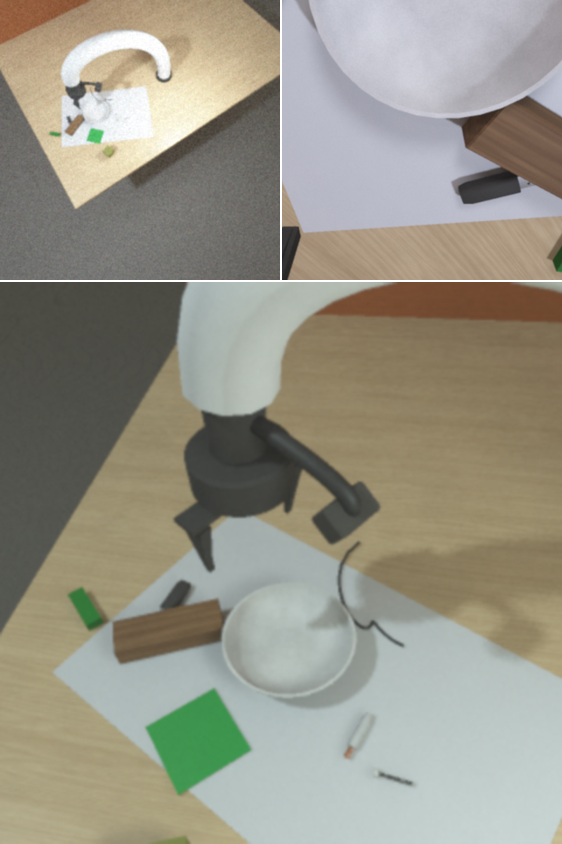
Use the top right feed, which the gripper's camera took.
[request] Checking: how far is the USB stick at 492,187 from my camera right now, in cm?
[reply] 26.5 centimetres.
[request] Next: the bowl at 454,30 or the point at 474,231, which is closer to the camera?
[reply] The bowl at 454,30.
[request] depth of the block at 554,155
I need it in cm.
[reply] 23.1 centimetres.
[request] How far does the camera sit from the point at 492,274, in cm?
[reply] 34.0 centimetres.
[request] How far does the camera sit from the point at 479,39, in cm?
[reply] 20.9 centimetres.
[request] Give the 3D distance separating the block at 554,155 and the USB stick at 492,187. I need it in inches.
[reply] 2.0 inches.
